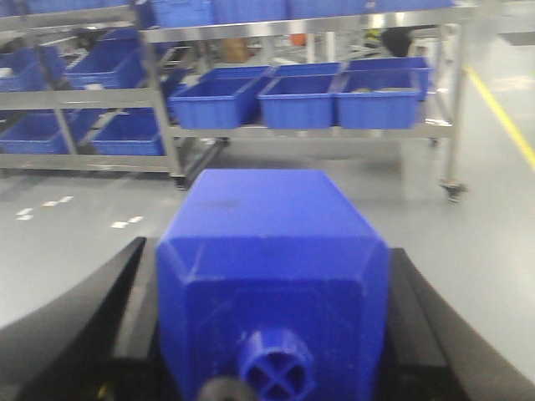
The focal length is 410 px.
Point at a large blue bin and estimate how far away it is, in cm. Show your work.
Position in the image: (273, 276)
Edges: (159, 285), (387, 285)
Size in pixels = 387 - 159 = 228 px
Real size ~ 4.5 cm
Distance = focal length * real size / size in pixels = 410 * 4.5 / 228 = 8.1 cm
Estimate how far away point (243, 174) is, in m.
0.125
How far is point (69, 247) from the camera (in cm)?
196.8
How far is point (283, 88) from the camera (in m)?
2.315
